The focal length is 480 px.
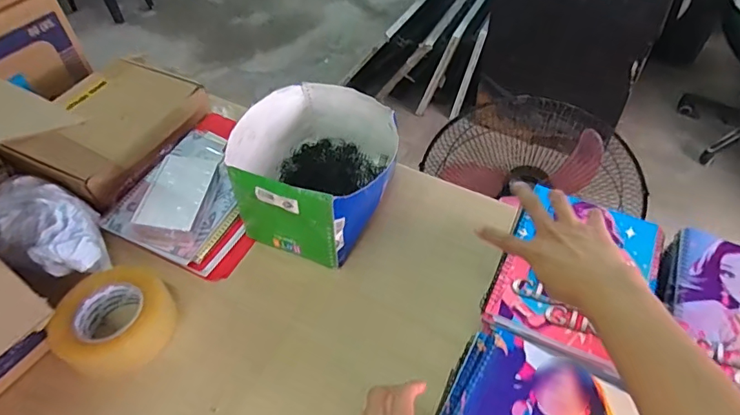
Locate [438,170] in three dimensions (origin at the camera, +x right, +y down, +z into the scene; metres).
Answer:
(0.143, -0.077, 0.991)

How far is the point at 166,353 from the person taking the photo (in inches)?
24.37

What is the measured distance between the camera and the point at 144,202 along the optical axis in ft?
2.296

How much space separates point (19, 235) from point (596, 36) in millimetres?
1965

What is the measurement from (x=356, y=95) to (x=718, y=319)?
53.8cm

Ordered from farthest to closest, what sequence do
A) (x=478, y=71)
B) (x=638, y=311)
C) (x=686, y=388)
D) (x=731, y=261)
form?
(x=478, y=71), (x=731, y=261), (x=638, y=311), (x=686, y=388)

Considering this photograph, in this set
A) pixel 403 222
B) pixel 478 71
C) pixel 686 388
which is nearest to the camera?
pixel 686 388

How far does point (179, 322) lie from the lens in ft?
2.115

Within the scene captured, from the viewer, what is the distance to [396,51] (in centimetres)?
242.2

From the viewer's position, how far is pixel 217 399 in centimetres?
58.1

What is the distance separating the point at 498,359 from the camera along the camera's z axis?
1.543ft

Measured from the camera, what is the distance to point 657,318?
32.4cm

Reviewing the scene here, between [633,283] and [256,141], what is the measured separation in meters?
0.548

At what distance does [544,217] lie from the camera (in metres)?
0.463

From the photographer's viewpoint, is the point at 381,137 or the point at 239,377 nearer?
the point at 239,377

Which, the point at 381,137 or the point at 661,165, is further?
the point at 661,165

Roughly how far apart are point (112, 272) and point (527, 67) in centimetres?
186.0

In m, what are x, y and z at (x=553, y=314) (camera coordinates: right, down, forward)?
(0.192, 0.112, 0.501)

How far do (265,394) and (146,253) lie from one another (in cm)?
26.0

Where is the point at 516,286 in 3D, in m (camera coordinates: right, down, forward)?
(0.160, 0.086, 0.523)

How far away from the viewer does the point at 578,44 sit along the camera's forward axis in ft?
6.283

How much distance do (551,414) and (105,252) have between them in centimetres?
59.2

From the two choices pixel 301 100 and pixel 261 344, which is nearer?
pixel 261 344
